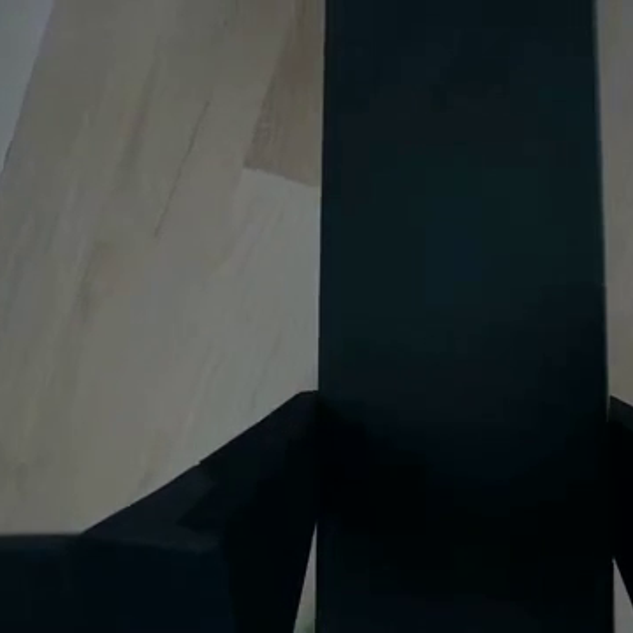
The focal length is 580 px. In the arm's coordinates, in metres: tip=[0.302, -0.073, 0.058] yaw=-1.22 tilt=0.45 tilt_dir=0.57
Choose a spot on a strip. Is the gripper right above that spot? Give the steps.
Strip: pixel (461, 264)
Spot straight below the gripper: (457, 416)
Gap right in the image ≈ 0.001 m
Gap up in the image ≈ 0.026 m
Image right, in the arm's axes = (cos(yaw), sin(yaw)) = (cos(-1.22), sin(-1.22)) = (0.344, -0.939)
Image up, in the arm's axes = (-sin(yaw), cos(yaw)) = (0.939, 0.344)
Move = gap right × image right + gap up × image up = 0.001 × (0.344, -0.939) + 0.026 × (0.939, 0.344) = (0.025, 0.008) m
New position = tip + move = (0.302, -0.073) + (0.025, 0.008) = (0.327, -0.065) m
Distance to move = √(0.025² + 0.008²) = 0.026 m
Lined up (within 0.02 m)? 0.026 ≥ 0.02, so no
